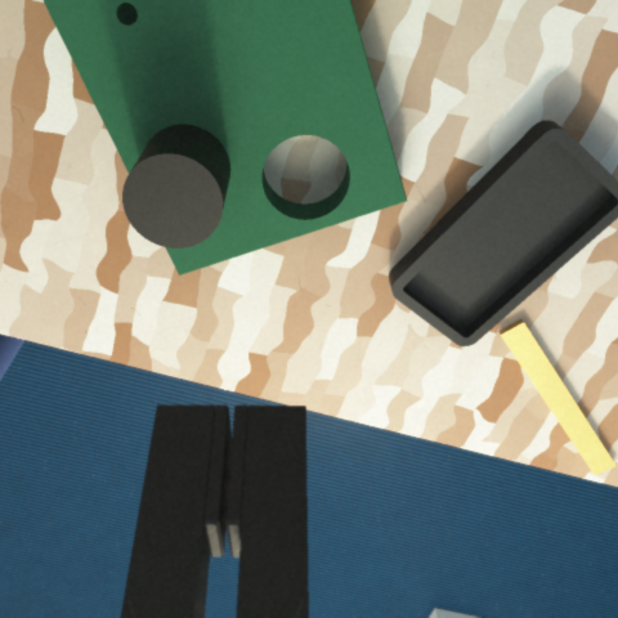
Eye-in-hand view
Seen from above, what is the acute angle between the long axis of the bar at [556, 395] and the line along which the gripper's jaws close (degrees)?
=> Around 54°
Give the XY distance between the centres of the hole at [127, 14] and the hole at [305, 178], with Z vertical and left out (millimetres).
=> Around 91 mm
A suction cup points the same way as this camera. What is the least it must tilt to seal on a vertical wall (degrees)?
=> Around 59°
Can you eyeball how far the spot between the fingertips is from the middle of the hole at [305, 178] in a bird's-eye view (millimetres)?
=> Around 24 mm
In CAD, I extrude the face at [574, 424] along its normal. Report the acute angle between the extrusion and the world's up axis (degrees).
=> Around 0°
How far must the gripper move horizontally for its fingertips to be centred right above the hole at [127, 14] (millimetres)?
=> Around 67 mm
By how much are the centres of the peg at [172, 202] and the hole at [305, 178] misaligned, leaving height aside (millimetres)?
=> Around 49 mm
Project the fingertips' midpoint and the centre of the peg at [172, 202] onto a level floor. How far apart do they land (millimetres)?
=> Around 34 mm
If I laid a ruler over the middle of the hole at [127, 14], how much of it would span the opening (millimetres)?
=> Around 8 mm
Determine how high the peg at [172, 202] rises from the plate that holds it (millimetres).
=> Around 38 mm
